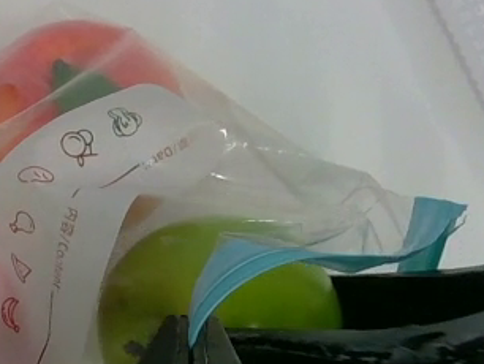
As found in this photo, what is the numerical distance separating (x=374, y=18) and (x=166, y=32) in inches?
6.36

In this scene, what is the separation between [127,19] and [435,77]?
0.771 feet

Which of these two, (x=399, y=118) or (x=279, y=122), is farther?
(x=399, y=118)

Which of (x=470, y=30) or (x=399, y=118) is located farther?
(x=470, y=30)

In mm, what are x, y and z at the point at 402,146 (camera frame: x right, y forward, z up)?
(99, 398, 21)

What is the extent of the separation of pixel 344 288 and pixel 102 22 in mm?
160

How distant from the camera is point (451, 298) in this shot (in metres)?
0.194

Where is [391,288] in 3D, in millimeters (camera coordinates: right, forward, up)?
(47, 200, -34)

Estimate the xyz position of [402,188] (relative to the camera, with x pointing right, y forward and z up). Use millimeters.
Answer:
(97, 390, -5)

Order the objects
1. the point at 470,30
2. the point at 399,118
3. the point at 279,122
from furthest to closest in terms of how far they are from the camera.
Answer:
the point at 470,30 → the point at 399,118 → the point at 279,122

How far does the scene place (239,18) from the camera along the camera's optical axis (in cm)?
33.4

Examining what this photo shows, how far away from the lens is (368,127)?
1.249ft

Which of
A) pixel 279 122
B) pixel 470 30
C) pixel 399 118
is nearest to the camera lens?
pixel 279 122

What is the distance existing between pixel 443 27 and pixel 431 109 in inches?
2.71

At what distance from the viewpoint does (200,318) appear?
0.130 meters

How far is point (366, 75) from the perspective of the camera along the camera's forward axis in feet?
1.280

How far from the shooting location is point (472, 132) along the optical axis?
45.2cm

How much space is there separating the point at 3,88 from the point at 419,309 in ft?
0.518

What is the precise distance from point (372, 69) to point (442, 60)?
0.253ft

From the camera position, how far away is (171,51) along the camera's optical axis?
0.300 meters

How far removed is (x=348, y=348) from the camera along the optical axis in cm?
13.2

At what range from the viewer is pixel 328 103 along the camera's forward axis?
36.4cm
